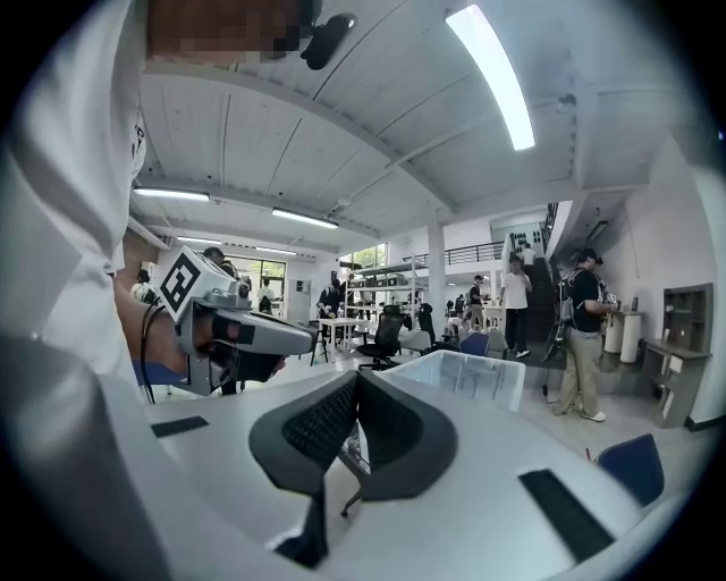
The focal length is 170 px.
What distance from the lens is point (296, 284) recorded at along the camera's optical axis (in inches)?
226.38

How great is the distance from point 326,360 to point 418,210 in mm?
3282

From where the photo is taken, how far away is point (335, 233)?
13.966 feet

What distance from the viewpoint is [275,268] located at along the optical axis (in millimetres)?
5393

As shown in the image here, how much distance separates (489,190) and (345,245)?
13.207 ft

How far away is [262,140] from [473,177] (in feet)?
8.781

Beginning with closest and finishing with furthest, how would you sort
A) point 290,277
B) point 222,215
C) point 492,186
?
point 492,186 → point 222,215 → point 290,277

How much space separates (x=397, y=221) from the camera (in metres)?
3.553

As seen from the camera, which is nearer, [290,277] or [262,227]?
[262,227]

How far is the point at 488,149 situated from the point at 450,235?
7594 millimetres

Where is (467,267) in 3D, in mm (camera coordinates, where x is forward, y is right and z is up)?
(7522, 4958, 943)

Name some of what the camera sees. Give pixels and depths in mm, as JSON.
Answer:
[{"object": "container", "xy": [458, 375], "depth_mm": 756}]

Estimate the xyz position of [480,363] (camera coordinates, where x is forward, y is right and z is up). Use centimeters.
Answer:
(68.8, 55.0, -36.8)

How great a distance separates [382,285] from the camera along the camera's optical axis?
345.1 centimetres

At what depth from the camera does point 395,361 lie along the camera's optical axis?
210.3cm

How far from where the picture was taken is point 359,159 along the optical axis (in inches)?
71.13

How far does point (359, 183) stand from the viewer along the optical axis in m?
2.289

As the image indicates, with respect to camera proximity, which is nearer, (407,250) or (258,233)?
(258,233)
